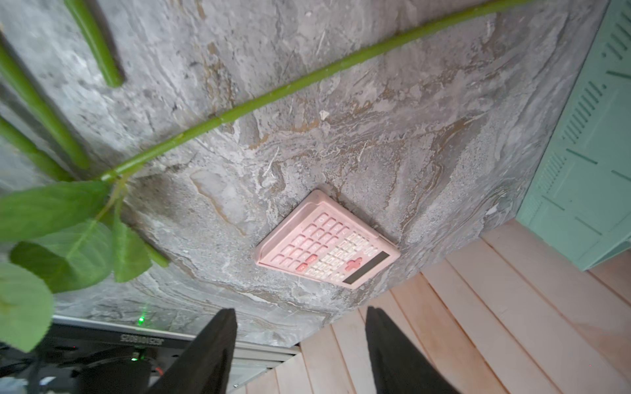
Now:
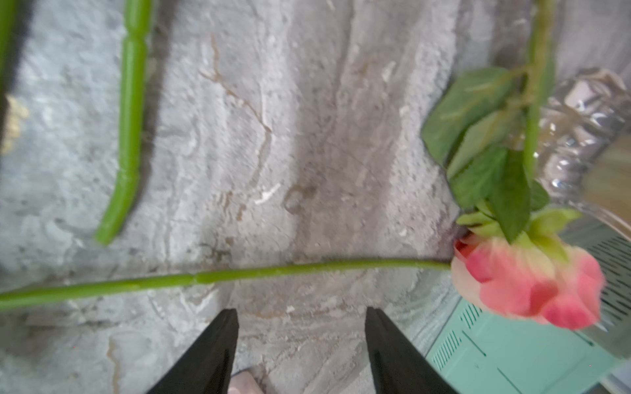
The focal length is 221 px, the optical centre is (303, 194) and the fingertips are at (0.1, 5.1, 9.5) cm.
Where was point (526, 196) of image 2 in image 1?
out of view
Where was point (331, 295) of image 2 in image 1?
[364, 82]
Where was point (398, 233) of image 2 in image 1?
out of view
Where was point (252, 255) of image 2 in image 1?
[245, 59]
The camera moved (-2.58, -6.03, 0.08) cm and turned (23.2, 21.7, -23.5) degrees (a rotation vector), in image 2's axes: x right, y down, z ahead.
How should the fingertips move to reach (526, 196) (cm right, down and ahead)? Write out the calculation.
In image 1: out of view, so can't triangulate
Depth by eye ≈ 12.4 cm
Right of the camera = (x - centre x) * depth / focal length = (526 - 303) * 12.4 / 221 = 12.5 cm
Down from the camera = (y - centre y) * depth / focal length = (196 - 194) * 12.4 / 221 = 0.1 cm
Offset = (right, down, depth) - fingertips = (12.5, 0.1, 12.4) - (0.1, 5.1, 9.5) = (12.4, -5.0, 2.9) cm
Between the fingers? no
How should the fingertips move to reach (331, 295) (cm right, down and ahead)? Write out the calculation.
In image 1: (364, 82)
Lens distortion: small, but non-square pixels can throw off triangulation
Depth by eye ≈ 15.1 cm
Right of the camera ≈ 1.9 cm
Down from the camera ≈ 6.4 cm
Offset = (right, down, depth) - fingertips = (1.9, 6.4, 15.1) - (0.1, 5.1, 9.5) = (1.8, 1.3, 5.6) cm
Between the fingers? no
